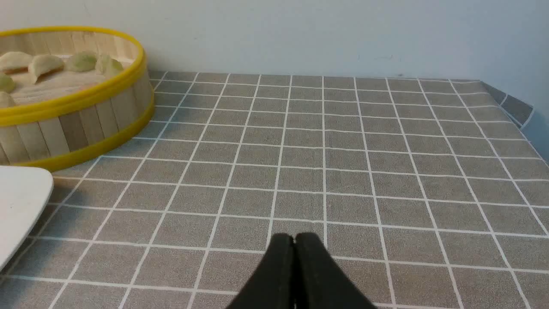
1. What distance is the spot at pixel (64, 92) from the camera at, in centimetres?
Approx. 44.6 centimetres
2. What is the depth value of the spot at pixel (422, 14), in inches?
Approx. 20.1 inches
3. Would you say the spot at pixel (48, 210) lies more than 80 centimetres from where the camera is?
No
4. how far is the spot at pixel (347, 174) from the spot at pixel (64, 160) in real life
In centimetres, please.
Approx. 27.1 centimetres
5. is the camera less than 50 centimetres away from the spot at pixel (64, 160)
Yes
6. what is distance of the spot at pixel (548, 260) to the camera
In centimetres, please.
Approx. 29.4 centimetres
